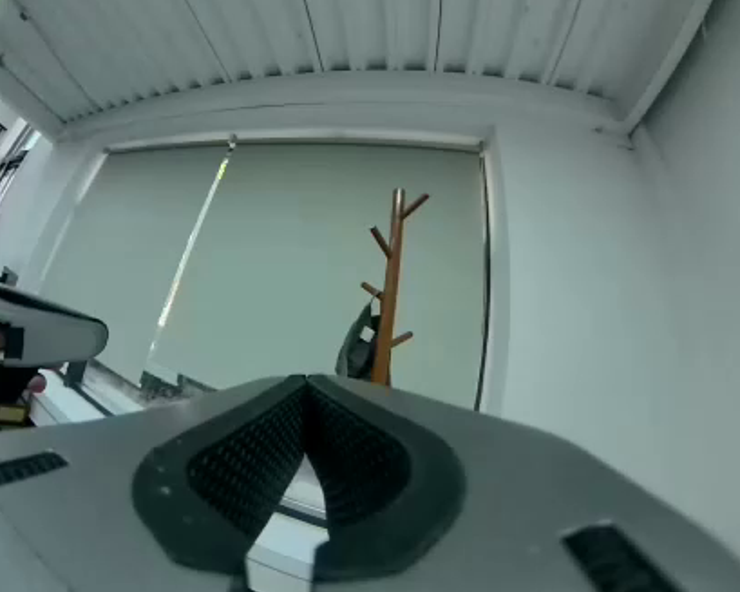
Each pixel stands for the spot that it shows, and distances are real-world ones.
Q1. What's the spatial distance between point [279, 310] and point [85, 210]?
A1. 7.4 ft.

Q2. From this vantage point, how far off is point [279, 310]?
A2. 4.5 ft.

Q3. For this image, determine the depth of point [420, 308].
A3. 4.5 ft.

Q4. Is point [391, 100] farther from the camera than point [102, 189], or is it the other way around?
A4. Point [102, 189].

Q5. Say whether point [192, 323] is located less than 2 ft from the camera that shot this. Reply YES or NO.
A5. NO.

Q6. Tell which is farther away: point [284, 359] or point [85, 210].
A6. Point [85, 210].

